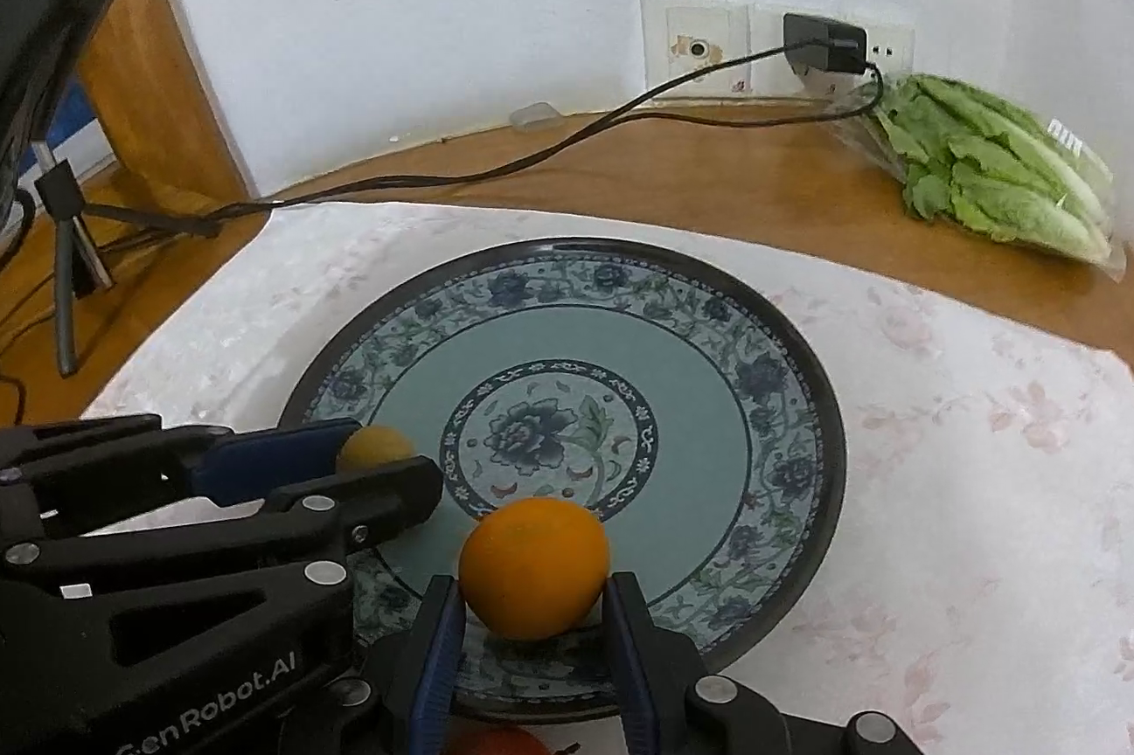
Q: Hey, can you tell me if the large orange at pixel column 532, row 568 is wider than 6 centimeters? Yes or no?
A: no
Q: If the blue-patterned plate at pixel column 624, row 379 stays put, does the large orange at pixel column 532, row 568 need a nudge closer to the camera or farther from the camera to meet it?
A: farther
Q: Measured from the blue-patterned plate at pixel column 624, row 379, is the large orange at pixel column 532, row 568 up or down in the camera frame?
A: down
